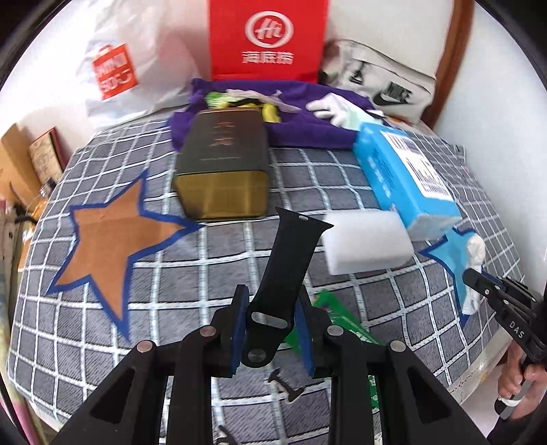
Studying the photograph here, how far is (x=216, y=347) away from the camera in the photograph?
6.9 centimetres

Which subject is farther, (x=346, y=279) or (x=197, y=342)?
(x=346, y=279)

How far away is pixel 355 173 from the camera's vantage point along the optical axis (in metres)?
0.253

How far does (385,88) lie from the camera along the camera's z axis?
0.341 meters

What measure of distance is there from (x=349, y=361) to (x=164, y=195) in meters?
0.222

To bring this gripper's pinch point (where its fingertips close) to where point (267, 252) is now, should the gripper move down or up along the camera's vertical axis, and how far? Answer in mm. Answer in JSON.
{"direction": "up", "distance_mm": 22}

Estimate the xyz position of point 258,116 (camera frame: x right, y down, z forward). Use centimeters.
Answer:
(-1.3, -13.2, 20.0)

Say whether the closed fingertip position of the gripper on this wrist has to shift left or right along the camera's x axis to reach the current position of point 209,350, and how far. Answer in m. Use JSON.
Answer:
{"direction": "left", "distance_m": 0.022}

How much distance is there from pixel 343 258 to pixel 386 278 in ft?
0.196

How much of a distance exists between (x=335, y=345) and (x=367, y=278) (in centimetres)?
12.7

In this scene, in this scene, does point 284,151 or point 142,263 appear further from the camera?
point 284,151

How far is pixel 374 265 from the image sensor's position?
165mm

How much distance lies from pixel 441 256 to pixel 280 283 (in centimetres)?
22.1

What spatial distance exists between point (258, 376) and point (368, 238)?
0.137 meters

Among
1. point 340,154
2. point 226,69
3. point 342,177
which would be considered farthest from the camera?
point 226,69

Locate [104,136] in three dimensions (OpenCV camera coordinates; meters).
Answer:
(-0.317, -0.194, 0.271)

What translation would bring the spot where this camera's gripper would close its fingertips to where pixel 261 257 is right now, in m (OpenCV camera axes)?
(-0.007, -0.018, 0.048)

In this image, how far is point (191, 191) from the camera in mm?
161

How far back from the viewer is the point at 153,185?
0.213 m

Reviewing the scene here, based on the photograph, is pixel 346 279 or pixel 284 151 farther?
pixel 284 151

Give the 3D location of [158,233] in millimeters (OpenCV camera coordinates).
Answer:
(-108, -4, 183)

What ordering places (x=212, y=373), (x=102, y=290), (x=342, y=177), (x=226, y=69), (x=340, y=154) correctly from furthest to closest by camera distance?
(x=226, y=69), (x=340, y=154), (x=342, y=177), (x=102, y=290), (x=212, y=373)

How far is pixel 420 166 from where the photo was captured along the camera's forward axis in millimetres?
191

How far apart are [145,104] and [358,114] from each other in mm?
375

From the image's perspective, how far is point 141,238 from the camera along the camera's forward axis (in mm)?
178

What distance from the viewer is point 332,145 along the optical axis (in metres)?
0.266

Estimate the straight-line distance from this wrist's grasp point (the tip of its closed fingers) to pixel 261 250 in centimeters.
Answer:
5.7
